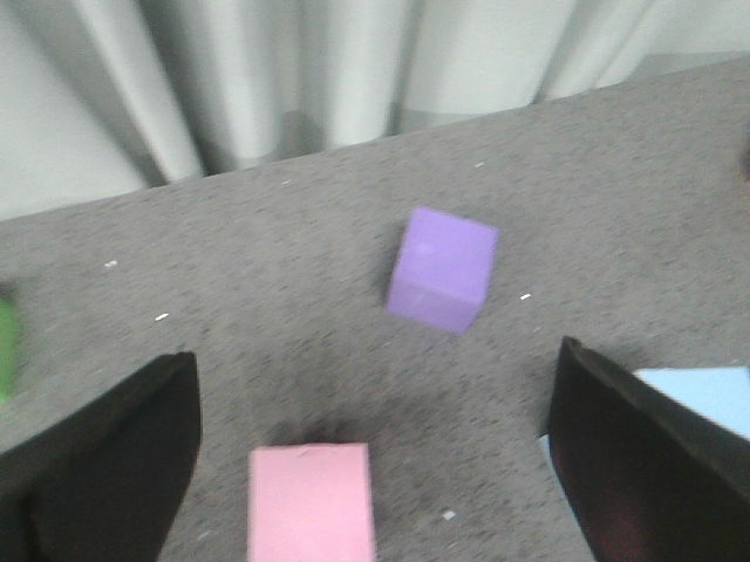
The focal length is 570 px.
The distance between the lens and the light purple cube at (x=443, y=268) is 37.4 cm.
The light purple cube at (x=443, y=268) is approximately 6.0 cm in width.
